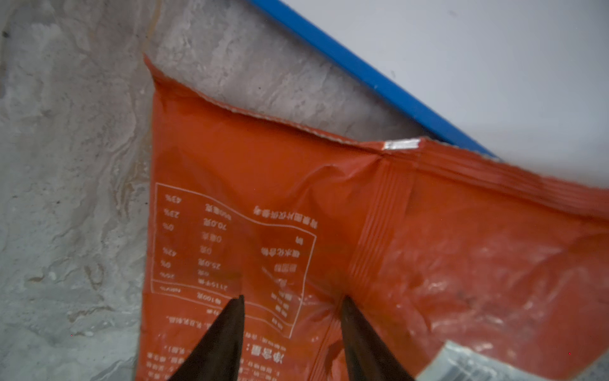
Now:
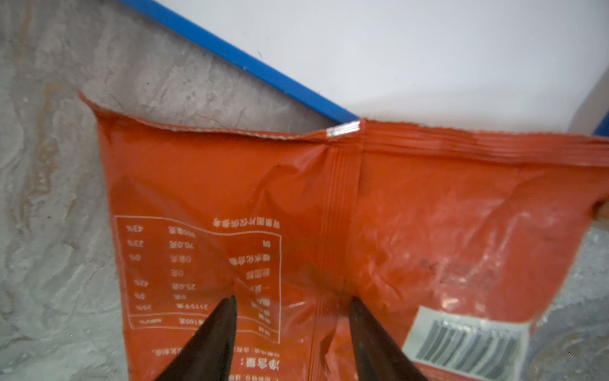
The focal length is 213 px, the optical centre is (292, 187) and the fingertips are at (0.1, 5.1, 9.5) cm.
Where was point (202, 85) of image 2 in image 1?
[313, 95]
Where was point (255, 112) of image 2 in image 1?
[363, 128]
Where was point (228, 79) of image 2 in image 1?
[342, 92]
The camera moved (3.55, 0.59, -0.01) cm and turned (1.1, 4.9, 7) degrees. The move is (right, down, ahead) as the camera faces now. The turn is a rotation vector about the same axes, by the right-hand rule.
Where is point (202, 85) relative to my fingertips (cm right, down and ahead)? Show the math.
Match in image 1: (313, 95)
Lens distortion: small
Without the rotation = (313, 95) rotated by (-1.1, -4.9, -7) degrees = (284, 99)
Shift in x = 284 - 202 = 82 px
Pixels from centre = 284 - 292 = -8 px
Depth = (focal length · move right - pixels from centre · move ahead) / shift = (213 · 3.55 - (-8) · (-0.01)) / 82 = (756.15 - 0.08) / 82 = 756.07 / 82 = 9.2 cm
Right of the camera ≈ -3.9 cm
Down from the camera ≈ -4.1 cm
Offset = (right, down, depth) - fingertips = (-3.9, -4.1, 9.2) - (0.1, 5.1, 9.5) = (-4.0, -9.2, -0.3) cm
Between the fingers? no
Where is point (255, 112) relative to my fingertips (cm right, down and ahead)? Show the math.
Match in image 1: (363, 128)
Lens distortion: small
Without the rotation = (363, 128) rotated by (-1.1, -4.9, -7) degrees = (336, 127)
Shift in x = 336 - 255 = 81 px
Pixels from centre = 336 - 292 = 44 px
Depth = (focal length · move right - pixels from centre · move ahead) / shift = (213 · 3.55 - 44 · (-0.01)) / 81 = (756.15 - (-0.44)) / 81 = 756.59 / 81 = 9.3 cm
Right of the camera ≈ -1.6 cm
Down from the camera ≈ -3.1 cm
Offset = (right, down, depth) - fingertips = (-1.6, -3.1, 9.3) - (0.1, 5.1, 9.5) = (-1.7, -8.2, -0.2) cm
Between the fingers? no
